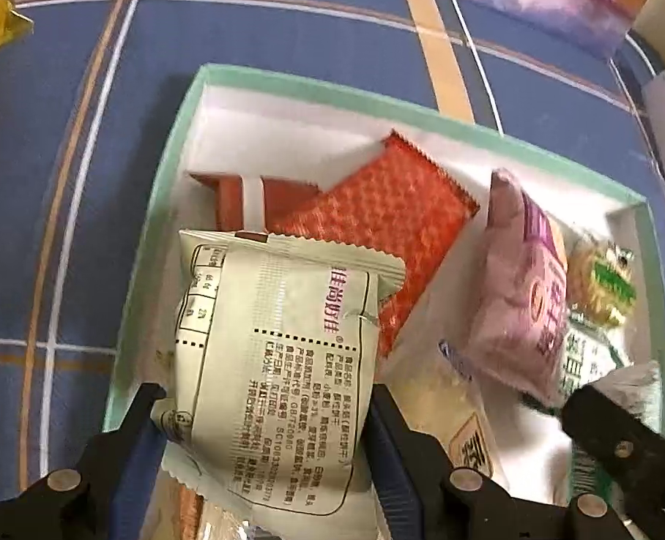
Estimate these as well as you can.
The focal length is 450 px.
**Check which of the spot at (442, 88) and the spot at (402, 130) is farther from the camera. Reply in plain English.**
Out of the spot at (442, 88) and the spot at (402, 130), the one further from the camera is the spot at (442, 88).

**What's the z-distance of the spot at (40, 361) from the camera? Roughly is fine. Reply in plain English.**
The spot at (40, 361) lies at roughly 16 cm from the camera.

**Depth of the spot at (445, 397) from the viewer? Roughly is fine. Reply in plain English.**
From the viewpoint of this photo, the spot at (445, 397) is 15 cm away.

**Estimate the camera's range to the spot at (357, 470). Roughly is fine. Reply in plain English.**
The camera is separated from the spot at (357, 470) by 10 cm.

**Tell me the distance from the camera to the spot at (302, 285). Roughly is fine. Reply in plain English.**
The distance from the camera to the spot at (302, 285) is 11 cm.

**What's the range from the camera to the spot at (285, 402)? Roughly is fine. Reply in plain English.**
The spot at (285, 402) is at a depth of 10 cm.

**How much is the distance from the spot at (302, 285) to the spot at (285, 402)? Roughly is fine. Reply in plain English.**
A string stretched from the spot at (302, 285) to the spot at (285, 402) would measure 3 cm.

